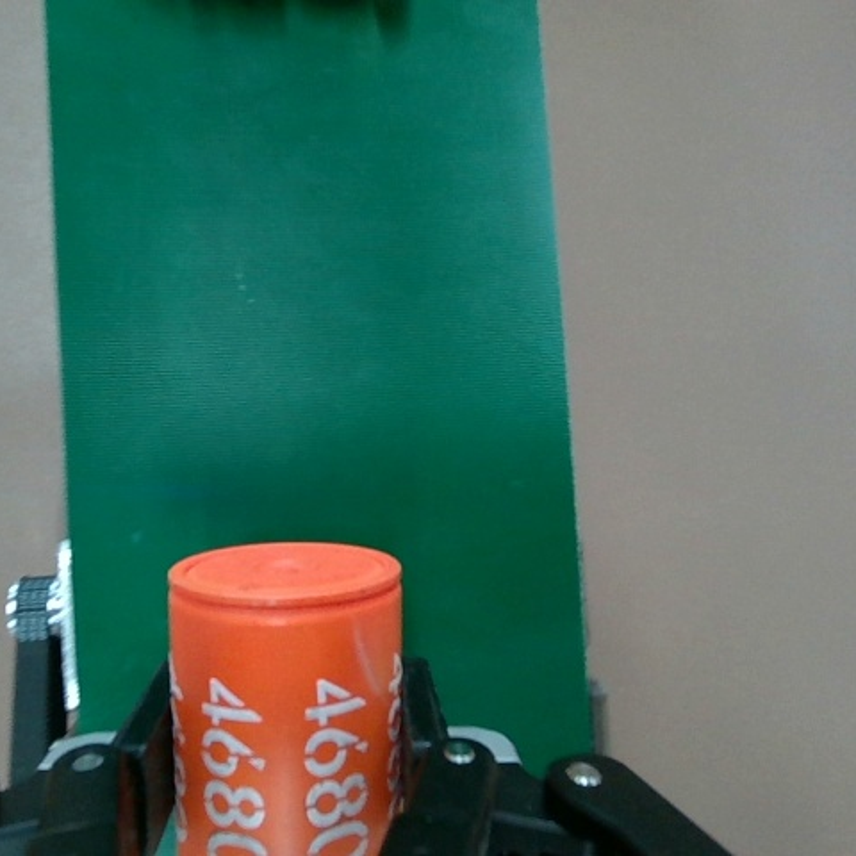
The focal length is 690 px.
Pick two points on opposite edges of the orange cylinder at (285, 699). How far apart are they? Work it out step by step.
Actual span: about 4.1 cm
Endpoints: (172, 699), (400, 699)
Apparent span = 400 - 172 = 228 px
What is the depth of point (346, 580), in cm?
12.2
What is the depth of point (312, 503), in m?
0.202
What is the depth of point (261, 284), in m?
0.204
